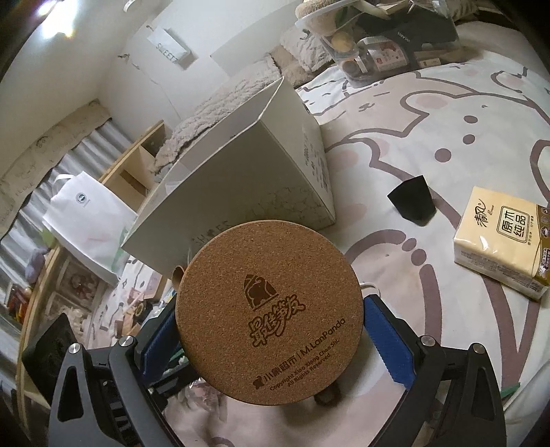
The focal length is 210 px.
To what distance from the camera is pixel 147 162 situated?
3.382ft

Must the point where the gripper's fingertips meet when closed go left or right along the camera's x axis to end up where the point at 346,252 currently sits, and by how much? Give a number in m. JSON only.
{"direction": "right", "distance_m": 0.055}

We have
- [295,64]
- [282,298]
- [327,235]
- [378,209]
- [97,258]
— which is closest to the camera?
[282,298]

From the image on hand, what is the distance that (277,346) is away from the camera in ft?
0.289

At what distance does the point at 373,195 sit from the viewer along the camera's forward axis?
0.601 feet

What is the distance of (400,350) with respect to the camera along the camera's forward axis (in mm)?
64

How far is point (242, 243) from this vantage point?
0.329 feet

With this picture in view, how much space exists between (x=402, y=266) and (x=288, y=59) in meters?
1.040

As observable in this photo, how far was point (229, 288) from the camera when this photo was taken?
9.3 cm

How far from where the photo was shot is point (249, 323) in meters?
0.089

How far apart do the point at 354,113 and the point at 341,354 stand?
14.24 inches

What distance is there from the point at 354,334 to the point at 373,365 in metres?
0.030

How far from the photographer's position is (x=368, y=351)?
10.5 cm

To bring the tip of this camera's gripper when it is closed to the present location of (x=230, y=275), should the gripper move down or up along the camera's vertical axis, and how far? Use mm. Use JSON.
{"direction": "up", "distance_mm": 19}

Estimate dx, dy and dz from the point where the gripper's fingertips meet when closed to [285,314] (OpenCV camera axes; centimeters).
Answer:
(0.3, -0.1, -3.6)

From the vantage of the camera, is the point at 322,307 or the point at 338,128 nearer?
the point at 322,307

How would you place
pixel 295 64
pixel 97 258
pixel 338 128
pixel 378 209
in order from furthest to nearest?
pixel 295 64 > pixel 97 258 > pixel 338 128 > pixel 378 209

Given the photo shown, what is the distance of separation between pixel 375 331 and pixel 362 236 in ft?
0.305

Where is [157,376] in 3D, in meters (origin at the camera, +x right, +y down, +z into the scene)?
(-0.049, 0.058, 0.063)

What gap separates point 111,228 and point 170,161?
50.8cm

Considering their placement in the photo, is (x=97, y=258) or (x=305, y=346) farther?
(x=97, y=258)

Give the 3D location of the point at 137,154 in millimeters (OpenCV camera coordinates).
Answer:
(-829, -486, 986)

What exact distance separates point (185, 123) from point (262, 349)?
41.53 inches

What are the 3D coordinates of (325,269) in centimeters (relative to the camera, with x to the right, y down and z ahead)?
(2.4, 1.7, 10.3)

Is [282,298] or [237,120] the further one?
[237,120]

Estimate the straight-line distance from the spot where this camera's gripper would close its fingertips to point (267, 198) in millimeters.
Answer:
84

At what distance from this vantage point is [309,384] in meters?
0.085
